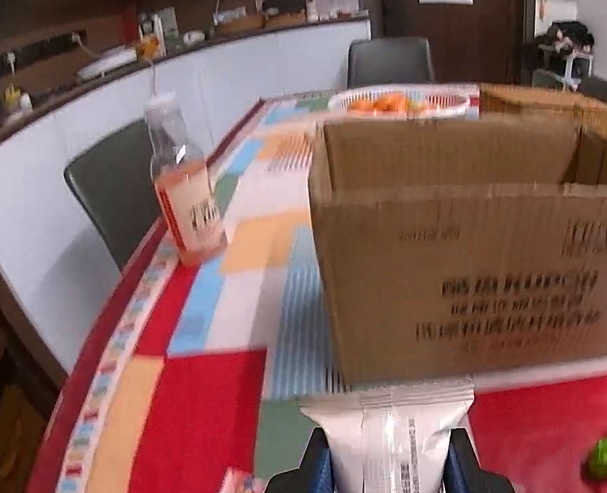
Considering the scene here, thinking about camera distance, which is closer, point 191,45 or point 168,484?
point 168,484

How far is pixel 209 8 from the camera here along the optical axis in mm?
2050

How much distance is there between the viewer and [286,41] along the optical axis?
1893 mm

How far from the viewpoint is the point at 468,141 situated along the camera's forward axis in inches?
12.15

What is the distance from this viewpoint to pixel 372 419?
0.099 meters

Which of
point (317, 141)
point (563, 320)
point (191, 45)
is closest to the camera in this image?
point (563, 320)

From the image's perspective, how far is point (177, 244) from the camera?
0.462 metres

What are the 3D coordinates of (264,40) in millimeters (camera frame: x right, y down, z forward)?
(-242, -1060, 1897)

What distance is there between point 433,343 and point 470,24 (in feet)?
8.406

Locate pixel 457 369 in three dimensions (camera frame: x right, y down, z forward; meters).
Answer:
(0.106, 0.084, 0.258)

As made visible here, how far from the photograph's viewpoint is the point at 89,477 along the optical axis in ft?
0.815

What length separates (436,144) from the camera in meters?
0.314

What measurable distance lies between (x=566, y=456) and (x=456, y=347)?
4.15 inches

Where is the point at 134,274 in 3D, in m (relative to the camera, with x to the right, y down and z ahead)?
(-0.213, 0.025, 0.481)

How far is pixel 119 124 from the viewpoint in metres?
1.291

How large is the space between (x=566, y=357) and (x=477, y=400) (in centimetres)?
7.9

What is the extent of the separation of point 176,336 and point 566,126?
0.397 metres

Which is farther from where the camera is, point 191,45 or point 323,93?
point 191,45

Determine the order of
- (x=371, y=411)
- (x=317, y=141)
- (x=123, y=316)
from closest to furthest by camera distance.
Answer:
1. (x=371, y=411)
2. (x=317, y=141)
3. (x=123, y=316)

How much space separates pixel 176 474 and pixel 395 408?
214 millimetres

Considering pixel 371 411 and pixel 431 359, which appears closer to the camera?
pixel 371 411

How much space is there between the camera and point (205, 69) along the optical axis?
1984 millimetres

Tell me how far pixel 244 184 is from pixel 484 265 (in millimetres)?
490
